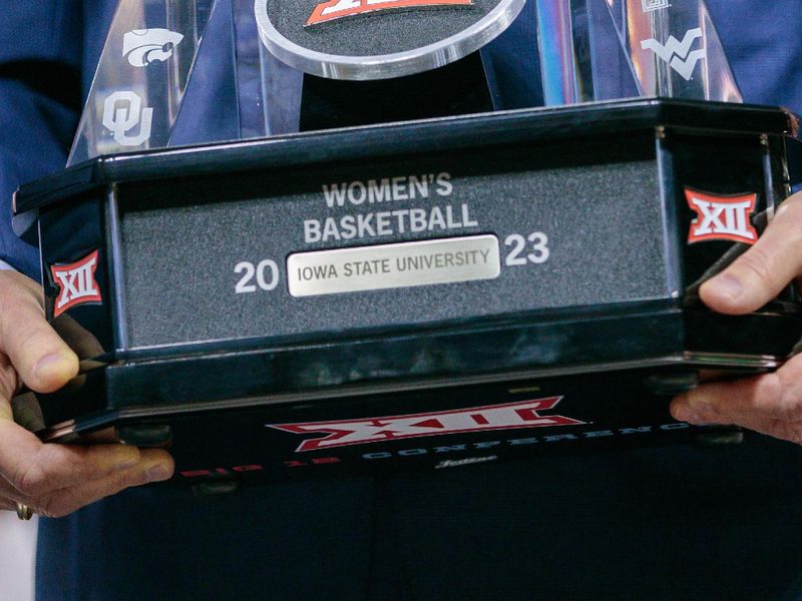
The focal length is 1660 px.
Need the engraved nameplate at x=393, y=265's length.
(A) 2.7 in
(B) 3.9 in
(B) 3.9 in
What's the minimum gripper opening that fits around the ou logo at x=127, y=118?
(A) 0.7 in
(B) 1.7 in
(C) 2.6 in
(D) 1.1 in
(D) 1.1 in
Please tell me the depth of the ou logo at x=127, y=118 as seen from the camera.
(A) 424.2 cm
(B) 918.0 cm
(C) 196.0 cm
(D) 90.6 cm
(D) 90.6 cm
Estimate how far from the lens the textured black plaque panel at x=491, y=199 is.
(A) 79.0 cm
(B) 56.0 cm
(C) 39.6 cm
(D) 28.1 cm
(A) 79.0 cm
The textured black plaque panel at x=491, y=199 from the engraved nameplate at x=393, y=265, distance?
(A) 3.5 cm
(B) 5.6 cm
(B) 5.6 cm
